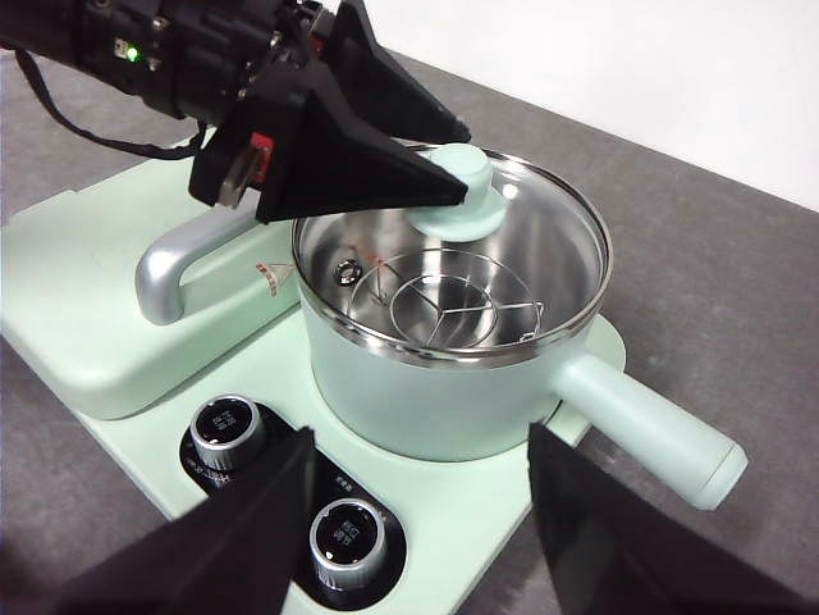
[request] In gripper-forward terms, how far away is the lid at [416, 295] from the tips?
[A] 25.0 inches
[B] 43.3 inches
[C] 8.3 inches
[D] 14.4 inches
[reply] [C] 8.3 inches
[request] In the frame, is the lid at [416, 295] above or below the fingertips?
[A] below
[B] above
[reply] [B] above
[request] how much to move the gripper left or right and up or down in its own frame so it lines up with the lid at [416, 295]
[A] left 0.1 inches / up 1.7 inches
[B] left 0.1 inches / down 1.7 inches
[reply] [B] left 0.1 inches / down 1.7 inches
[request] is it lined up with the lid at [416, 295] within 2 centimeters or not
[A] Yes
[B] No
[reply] [B] No
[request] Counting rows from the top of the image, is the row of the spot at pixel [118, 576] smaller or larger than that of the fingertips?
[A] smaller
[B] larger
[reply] [B] larger
